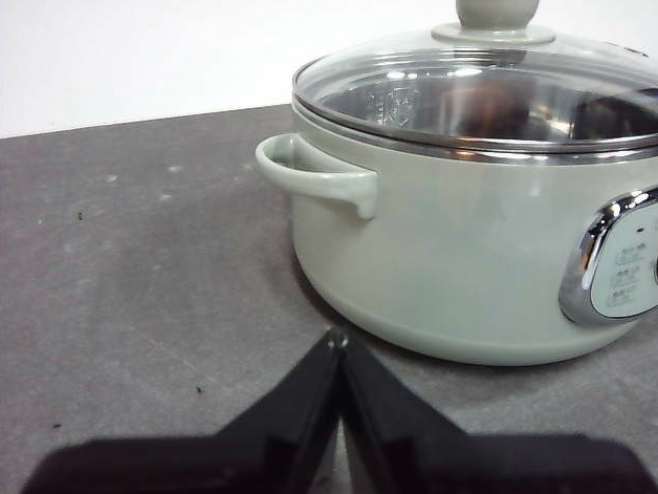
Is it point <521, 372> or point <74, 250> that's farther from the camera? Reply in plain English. That's point <74, 250>.
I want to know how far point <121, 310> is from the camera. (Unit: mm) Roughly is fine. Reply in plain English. I'd say 325 mm.
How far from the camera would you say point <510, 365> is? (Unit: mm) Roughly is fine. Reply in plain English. Roughly 251 mm from the viewpoint.
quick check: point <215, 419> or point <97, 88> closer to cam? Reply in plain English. The closer one is point <215, 419>.
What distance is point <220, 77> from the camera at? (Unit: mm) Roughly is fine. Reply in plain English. Maybe 693 mm.
